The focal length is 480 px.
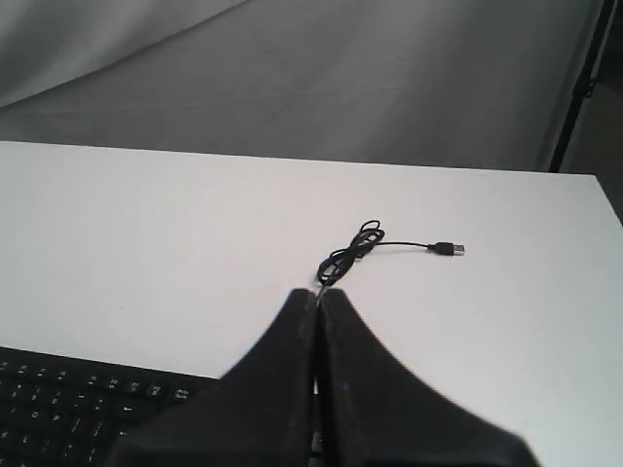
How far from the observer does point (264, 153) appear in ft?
4.188

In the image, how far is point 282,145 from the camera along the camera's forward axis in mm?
1254

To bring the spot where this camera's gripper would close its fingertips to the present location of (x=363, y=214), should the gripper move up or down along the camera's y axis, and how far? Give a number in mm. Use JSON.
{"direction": "up", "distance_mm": 33}

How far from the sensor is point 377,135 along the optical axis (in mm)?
1195

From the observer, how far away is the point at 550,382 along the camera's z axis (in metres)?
0.425

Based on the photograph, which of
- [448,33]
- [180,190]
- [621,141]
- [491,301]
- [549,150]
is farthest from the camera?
[549,150]

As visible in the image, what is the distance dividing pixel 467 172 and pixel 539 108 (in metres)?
0.548

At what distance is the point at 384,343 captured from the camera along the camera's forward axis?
1.507 feet

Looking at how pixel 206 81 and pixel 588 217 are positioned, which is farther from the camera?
pixel 206 81

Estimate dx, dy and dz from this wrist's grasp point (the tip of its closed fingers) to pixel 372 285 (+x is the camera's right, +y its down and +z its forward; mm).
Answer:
(65, 43, 397)

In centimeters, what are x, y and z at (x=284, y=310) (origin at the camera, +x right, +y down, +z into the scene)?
(-0.5, 2.0, 10.2)

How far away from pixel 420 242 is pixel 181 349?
0.290m

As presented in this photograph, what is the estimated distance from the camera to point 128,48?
110.6 centimetres

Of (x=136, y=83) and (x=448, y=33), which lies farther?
(x=136, y=83)

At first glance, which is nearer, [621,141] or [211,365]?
[211,365]

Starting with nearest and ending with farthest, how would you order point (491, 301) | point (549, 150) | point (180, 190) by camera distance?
1. point (491, 301)
2. point (180, 190)
3. point (549, 150)

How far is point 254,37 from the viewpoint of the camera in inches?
42.79

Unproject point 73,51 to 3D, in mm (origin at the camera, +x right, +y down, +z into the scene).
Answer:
(-549, -378, 1123)

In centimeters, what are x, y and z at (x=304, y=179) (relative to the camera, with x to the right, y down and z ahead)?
(-0.9, -4.9, 67.5)

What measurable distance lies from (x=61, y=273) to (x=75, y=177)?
0.201 m

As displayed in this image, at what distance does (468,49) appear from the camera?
104.1 cm

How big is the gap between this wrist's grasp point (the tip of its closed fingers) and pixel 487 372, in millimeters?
368

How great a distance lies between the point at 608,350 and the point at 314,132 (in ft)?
2.887

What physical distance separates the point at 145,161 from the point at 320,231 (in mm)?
313

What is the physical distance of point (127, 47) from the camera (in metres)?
1.104

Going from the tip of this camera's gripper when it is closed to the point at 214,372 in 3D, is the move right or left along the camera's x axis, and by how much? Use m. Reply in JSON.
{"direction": "left", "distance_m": 0.090}

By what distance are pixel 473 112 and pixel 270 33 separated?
0.502 meters
